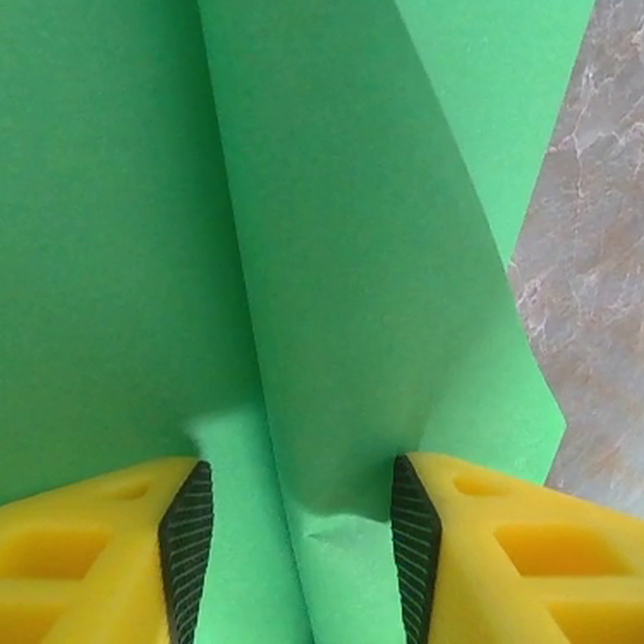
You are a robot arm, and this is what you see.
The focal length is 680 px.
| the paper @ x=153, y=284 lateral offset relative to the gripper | 1.6cm left |
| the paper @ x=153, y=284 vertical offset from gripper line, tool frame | 3.4cm up |
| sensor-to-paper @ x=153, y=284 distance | 7.6cm |
